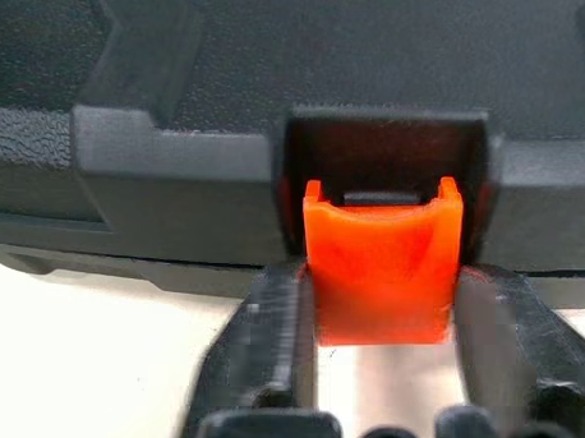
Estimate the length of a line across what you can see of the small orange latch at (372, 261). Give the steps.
True size ≈ 2.9 cm
Endpoints: (308, 263), (457, 260)
Size in pixels = sqrt((457 - 308)^2 + (263 - 260)^2) = 149 px
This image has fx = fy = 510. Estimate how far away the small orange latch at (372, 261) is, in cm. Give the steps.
Distance from the camera = focal length * true size / size in pixels = 510 * 2.9 / 149 = 9.9 cm
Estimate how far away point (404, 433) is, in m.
0.058
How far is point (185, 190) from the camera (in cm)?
9.1
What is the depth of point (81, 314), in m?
0.135
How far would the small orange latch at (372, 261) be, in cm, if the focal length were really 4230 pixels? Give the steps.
Distance from the camera = focal length * true size / size in pixels = 4230 * 2.9 / 149 = 82.3 cm
